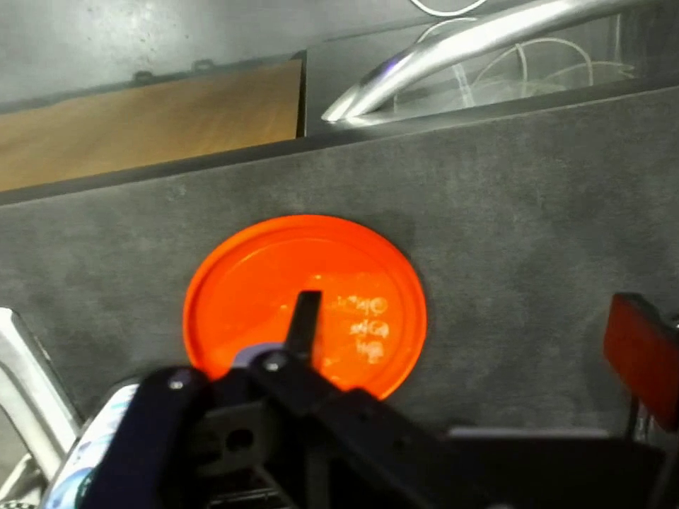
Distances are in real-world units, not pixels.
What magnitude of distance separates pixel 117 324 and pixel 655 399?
12.11 inches

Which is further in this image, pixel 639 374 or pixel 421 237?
pixel 421 237

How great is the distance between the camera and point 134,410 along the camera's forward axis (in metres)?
0.099

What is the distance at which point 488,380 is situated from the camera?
376 millimetres

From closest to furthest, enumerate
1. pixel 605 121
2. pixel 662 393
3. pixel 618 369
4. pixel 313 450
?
1. pixel 313 450
2. pixel 662 393
3. pixel 618 369
4. pixel 605 121

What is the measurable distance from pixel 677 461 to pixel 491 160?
0.820 ft

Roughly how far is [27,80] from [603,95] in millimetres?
910

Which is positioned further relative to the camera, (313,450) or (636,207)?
(636,207)

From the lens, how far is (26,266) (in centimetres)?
32.3

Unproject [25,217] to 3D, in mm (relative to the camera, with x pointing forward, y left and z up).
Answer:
(311, 180, 21)

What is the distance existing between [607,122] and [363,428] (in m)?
0.283

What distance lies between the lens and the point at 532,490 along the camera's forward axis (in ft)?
0.253

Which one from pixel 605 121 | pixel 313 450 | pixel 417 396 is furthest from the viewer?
pixel 417 396

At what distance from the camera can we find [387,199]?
0.313 m

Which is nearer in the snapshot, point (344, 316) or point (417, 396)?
point (344, 316)

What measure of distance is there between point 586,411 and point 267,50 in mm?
740

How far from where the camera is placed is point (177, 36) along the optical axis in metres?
0.866

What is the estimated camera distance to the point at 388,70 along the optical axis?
14.26 inches

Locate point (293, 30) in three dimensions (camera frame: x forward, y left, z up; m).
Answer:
(0.867, 0.076, 0.372)

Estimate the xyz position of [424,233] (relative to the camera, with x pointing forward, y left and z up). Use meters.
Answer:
(0.323, -0.054, 0.013)

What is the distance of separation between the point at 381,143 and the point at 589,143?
4.94 inches

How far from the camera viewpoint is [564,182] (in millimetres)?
312

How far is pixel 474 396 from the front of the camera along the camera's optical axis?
38.2 centimetres
